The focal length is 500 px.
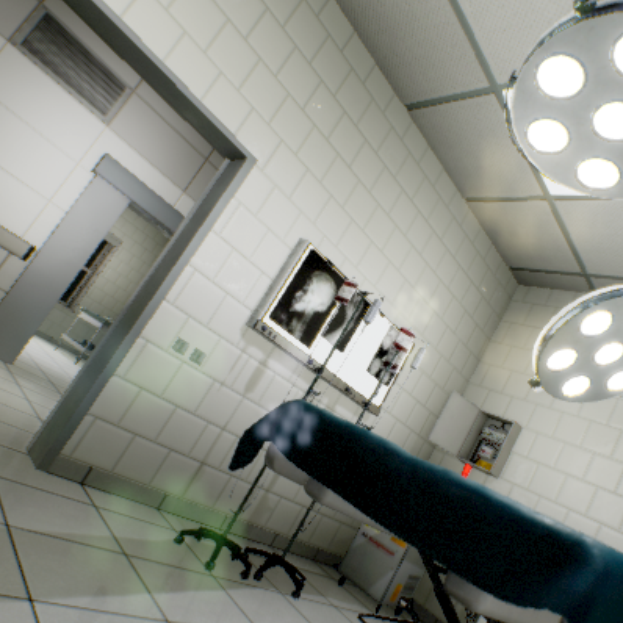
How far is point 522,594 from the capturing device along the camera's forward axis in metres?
0.51

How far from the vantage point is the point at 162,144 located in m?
6.08

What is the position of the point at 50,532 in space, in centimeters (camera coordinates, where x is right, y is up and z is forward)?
(-104, -90, 206)

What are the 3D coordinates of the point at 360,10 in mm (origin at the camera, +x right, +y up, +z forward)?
(333, 1878, 3332)

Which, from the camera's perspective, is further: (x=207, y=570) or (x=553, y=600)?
(x=207, y=570)

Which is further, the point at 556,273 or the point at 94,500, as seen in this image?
the point at 556,273

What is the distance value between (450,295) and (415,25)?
7.04 ft

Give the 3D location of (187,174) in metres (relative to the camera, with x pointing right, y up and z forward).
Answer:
(-1.43, 1.58, 6.28)

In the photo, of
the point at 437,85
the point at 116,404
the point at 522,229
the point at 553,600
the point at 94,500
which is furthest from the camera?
the point at 522,229

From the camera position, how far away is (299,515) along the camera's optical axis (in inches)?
150

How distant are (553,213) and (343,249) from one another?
172cm

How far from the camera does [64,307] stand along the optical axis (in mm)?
10288

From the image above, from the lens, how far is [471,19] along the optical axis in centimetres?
291

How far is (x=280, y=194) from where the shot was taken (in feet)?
11.0

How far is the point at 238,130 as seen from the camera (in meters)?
3.13

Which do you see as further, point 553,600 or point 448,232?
point 448,232

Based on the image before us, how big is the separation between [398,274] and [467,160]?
3.36ft

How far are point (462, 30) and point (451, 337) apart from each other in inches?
98.1

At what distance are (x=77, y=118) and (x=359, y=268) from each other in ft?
11.9

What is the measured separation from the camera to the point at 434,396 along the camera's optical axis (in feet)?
15.0

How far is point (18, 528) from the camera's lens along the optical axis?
1.96 metres

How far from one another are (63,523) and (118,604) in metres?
0.60

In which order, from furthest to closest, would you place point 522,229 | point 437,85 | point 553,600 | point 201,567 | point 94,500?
1. point 522,229
2. point 437,85
3. point 94,500
4. point 201,567
5. point 553,600
